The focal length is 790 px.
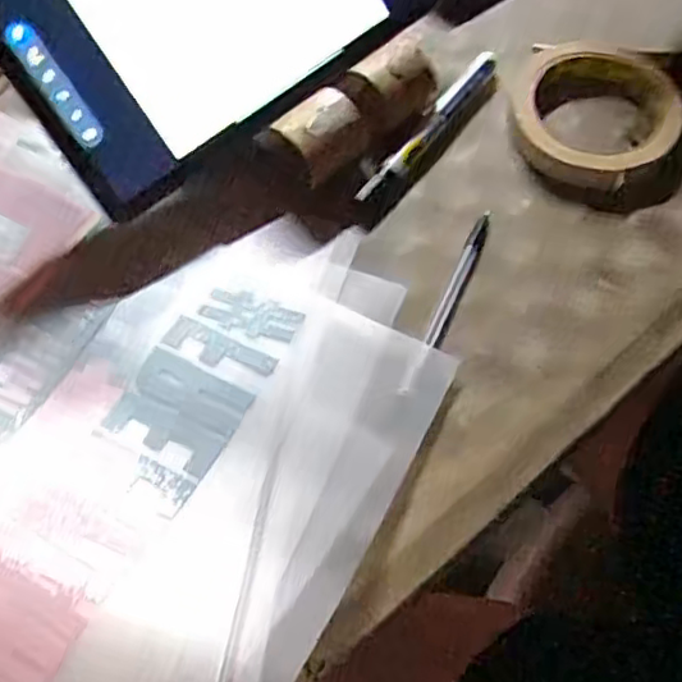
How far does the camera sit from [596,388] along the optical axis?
0.405 metres

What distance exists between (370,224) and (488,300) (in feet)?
0.258

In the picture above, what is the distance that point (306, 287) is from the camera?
42.0cm

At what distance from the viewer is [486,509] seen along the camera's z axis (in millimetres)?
379

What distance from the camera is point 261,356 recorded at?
1.305 ft

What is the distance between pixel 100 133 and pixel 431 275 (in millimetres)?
191

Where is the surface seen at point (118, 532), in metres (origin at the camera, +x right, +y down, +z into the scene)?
(-0.096, 0.082, 0.343)

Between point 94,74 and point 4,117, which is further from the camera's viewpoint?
point 4,117

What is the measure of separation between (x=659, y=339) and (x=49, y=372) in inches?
12.40

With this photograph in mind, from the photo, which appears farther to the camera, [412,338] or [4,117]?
[4,117]

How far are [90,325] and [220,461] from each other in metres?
0.103

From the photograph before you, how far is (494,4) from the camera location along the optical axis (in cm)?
52.7

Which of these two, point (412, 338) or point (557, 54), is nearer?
point (412, 338)

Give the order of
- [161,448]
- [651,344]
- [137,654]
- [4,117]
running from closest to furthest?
1. [137,654]
2. [161,448]
3. [651,344]
4. [4,117]

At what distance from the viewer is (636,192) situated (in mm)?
446

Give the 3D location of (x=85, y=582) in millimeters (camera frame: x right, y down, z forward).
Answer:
(-104, 97, 326)

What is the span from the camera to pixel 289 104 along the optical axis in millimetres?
429

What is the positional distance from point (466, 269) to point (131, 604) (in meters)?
0.236

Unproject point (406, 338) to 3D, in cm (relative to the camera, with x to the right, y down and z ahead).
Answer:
(3.3, -0.2, 40.5)

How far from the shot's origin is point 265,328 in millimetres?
407

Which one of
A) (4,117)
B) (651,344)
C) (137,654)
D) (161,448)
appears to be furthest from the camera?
(4,117)

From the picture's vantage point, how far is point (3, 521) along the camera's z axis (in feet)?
1.118

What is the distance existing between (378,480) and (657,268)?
0.197m
